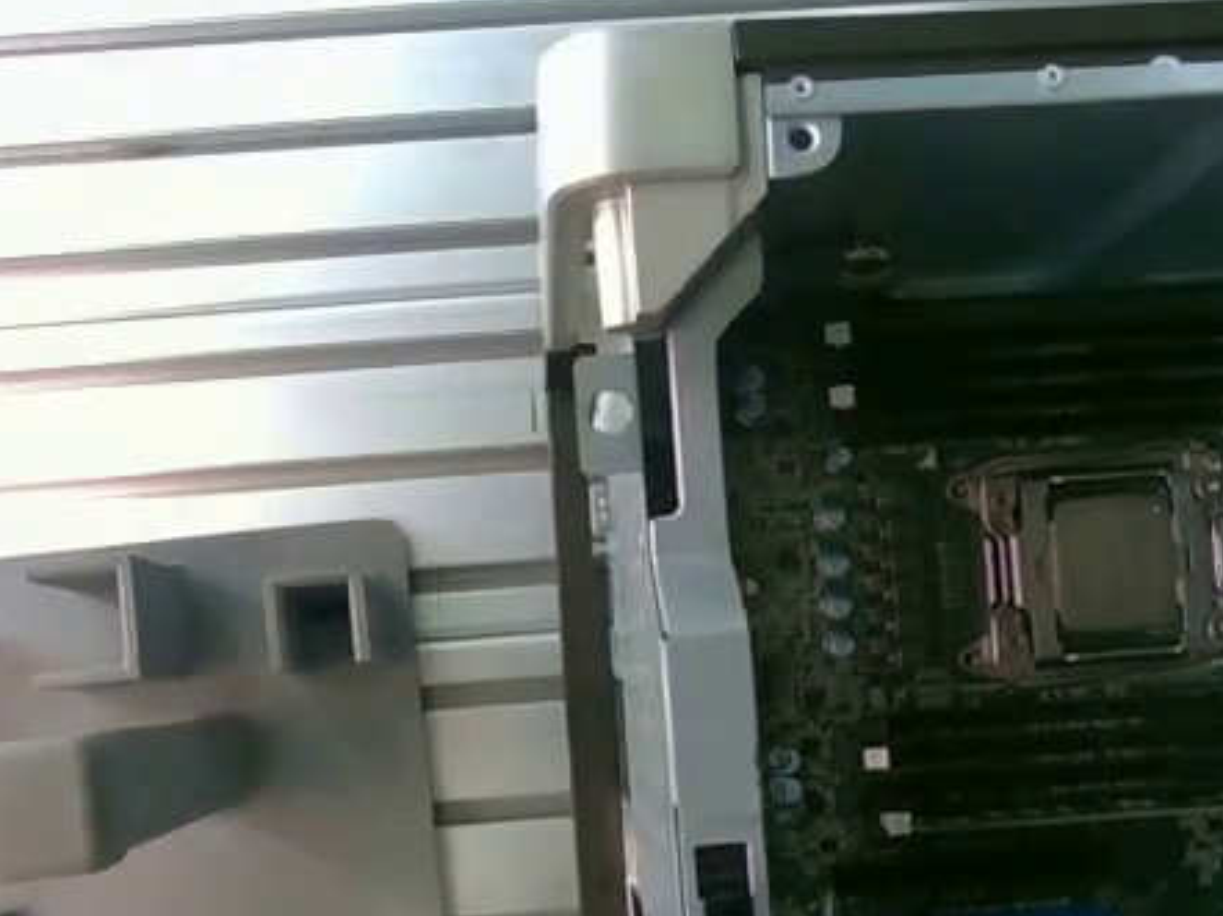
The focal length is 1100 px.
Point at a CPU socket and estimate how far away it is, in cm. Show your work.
Position in the image: (1108, 546)
Opposite edges: (1097, 455), (1112, 668)
Apparent size = sqrt((1112 - 1097)**2 + (668 - 455)**2) = 214 px
Real size ~ 7.0 cm
Distance from the camera = focal length * real size / apparent size = 1100 * 7.0 / 214 = 36.0 cm
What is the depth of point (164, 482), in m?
0.38
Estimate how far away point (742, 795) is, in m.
0.21
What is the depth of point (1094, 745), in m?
0.36
